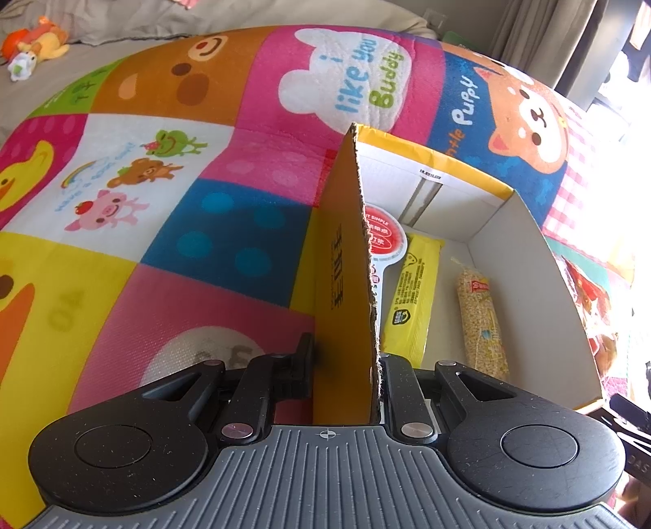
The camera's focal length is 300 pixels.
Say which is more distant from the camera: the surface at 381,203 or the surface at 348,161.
The more distant is the surface at 381,203.
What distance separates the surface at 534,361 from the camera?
Roughly 16.2 centimeters from the viewpoint.
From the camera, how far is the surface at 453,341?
The depth is 19.4 centimeters.
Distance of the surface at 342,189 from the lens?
The depth is 16.6 centimeters.
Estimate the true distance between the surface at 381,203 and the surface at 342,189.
It comes to 7.9 centimeters.
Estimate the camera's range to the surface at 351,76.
That's 26.5 centimeters.
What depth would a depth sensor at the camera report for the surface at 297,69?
About 26.1 centimeters.
